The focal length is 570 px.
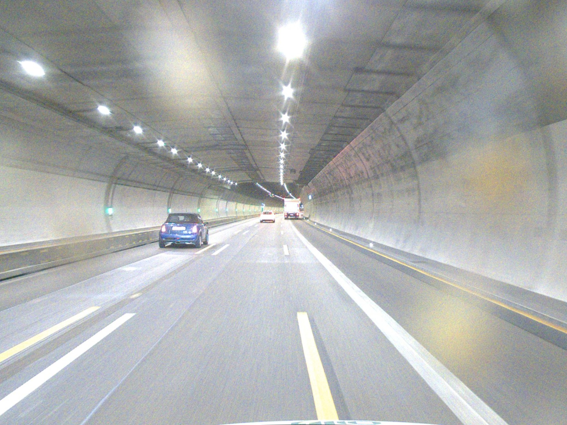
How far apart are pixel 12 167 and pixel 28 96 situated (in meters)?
6.35

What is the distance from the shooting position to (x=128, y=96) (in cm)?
1960

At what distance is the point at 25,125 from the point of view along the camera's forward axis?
22.2m

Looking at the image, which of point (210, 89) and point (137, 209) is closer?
point (210, 89)

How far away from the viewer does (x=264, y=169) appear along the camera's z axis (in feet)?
185

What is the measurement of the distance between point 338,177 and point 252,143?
11.2 metres

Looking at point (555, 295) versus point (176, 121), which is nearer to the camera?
point (555, 295)

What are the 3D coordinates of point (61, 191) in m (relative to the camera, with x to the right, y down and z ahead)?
(-10.96, -0.99, 28.77)

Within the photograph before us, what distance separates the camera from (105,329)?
24.1 feet

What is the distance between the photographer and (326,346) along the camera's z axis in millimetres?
6597

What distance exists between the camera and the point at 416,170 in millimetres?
20294

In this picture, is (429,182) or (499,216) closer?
(499,216)

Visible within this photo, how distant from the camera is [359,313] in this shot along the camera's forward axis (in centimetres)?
858

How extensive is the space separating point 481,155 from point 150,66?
9.03 metres

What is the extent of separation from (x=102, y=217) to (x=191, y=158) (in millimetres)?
7675

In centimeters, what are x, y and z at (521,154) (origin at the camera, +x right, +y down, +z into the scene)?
(495, -114, 1169)

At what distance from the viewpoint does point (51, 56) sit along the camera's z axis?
14.3 m

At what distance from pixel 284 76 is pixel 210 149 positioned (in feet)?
68.4

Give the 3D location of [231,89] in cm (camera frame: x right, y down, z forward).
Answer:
(-169, -384, 1885)

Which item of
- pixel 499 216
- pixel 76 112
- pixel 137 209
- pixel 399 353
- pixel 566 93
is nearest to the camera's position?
pixel 399 353

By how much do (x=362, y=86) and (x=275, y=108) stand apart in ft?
18.3

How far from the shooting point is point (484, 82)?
39.5ft

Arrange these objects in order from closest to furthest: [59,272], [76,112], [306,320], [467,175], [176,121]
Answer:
[306,320], [59,272], [467,175], [76,112], [176,121]
